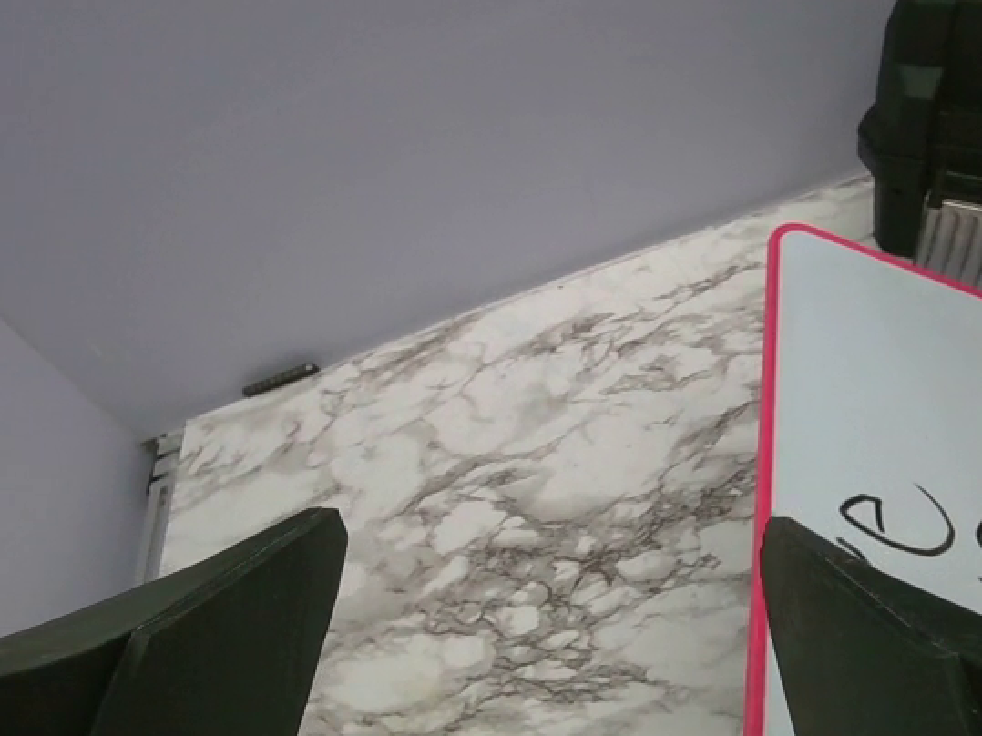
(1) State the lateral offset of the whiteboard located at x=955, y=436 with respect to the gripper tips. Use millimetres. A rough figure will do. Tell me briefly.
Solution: Close to 191 millimeters right.
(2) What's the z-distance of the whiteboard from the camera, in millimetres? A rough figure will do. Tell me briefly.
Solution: Estimated at 343 millimeters.
